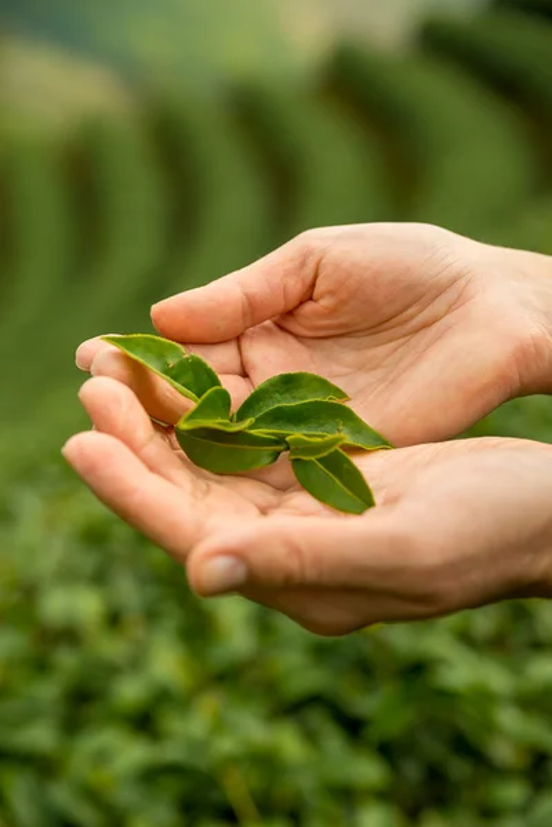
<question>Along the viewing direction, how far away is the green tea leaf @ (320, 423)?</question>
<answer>50.4 cm</answer>
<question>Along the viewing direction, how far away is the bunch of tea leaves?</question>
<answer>50.4 cm</answer>
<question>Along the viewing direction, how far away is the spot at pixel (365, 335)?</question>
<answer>56.8 cm</answer>
